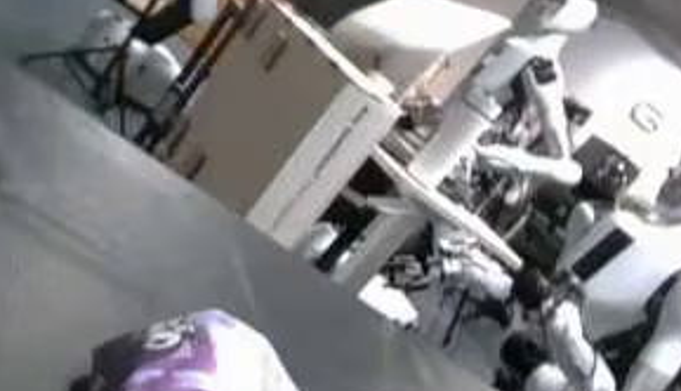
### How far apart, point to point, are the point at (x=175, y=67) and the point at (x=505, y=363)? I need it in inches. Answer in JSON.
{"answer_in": 85.2}

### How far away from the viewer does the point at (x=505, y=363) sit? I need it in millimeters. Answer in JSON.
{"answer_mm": 2309}

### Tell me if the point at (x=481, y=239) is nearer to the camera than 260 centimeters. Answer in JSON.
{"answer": true}

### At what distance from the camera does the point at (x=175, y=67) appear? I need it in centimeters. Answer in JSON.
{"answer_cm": 368.9}

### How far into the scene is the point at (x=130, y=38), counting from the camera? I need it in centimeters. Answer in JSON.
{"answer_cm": 358.3}

